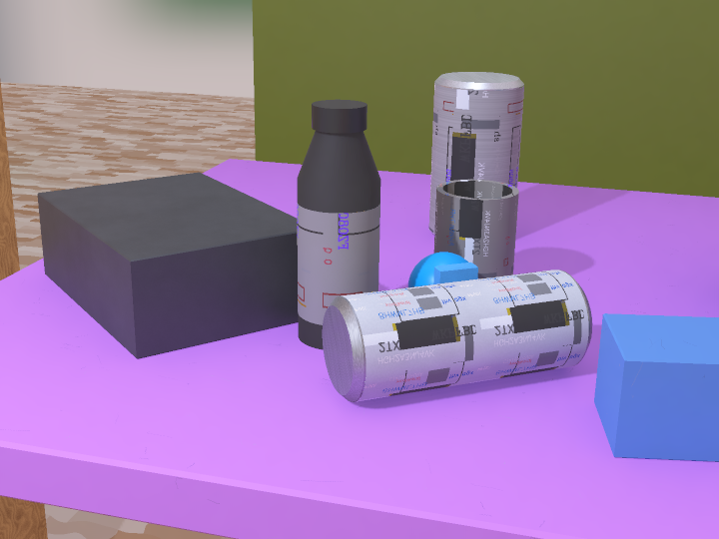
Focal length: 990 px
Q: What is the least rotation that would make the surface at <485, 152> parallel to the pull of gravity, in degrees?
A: 0
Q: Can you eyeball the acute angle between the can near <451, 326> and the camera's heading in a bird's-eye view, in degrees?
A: 68
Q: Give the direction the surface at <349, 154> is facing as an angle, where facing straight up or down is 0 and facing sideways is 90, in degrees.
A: 69
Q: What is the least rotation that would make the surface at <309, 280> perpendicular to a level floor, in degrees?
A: 0
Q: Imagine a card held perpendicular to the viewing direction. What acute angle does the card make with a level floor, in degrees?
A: 71
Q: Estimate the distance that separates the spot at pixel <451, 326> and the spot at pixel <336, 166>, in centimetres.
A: 11
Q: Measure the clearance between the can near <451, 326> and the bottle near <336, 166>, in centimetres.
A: 3
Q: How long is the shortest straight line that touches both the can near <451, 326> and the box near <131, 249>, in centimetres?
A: 7
